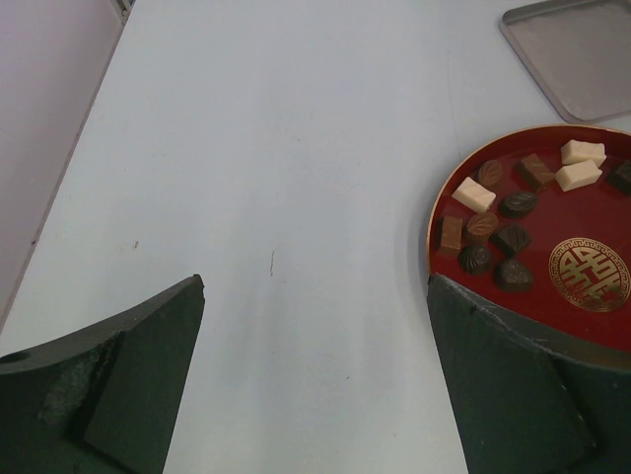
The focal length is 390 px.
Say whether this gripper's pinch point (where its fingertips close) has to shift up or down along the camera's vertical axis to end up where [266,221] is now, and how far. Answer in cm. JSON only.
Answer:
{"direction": "up", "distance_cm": 3.6}

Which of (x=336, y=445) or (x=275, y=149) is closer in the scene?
(x=336, y=445)

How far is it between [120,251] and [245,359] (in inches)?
6.65

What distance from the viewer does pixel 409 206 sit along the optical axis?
38.5 cm

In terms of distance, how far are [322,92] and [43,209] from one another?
0.353 m

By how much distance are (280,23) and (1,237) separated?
1.353 ft

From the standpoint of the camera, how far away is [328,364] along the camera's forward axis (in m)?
0.327

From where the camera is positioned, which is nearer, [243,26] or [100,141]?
[100,141]

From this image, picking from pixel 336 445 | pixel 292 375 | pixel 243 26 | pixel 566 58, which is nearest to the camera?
pixel 336 445

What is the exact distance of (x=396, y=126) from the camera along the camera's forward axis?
42.8cm

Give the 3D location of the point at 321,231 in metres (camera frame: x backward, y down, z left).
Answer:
(-0.378, -0.008, -0.003)

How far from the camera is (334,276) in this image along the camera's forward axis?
35.9 cm

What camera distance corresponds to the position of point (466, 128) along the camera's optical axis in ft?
1.388

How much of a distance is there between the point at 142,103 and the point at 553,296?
19.13 inches

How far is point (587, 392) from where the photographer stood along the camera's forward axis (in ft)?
0.203

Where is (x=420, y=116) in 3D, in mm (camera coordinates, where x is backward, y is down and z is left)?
(-433, -140, -114)

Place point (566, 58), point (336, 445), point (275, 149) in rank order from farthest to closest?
point (566, 58), point (275, 149), point (336, 445)

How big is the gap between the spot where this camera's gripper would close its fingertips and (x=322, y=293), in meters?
0.206

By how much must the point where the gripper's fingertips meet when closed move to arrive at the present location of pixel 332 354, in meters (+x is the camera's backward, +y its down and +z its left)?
(-0.181, 0.080, -0.014)

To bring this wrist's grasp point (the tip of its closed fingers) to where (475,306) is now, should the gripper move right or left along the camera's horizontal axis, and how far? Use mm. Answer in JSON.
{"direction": "right", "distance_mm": 46}

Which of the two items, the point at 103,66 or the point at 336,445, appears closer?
the point at 336,445

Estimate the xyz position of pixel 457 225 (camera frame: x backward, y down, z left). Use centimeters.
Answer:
(-35.6, -1.3, -12.9)

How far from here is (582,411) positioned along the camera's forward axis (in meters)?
0.063

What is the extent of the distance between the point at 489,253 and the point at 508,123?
0.561ft

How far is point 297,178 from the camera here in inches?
15.94

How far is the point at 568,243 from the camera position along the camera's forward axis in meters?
0.359

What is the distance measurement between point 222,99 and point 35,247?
0.834 ft
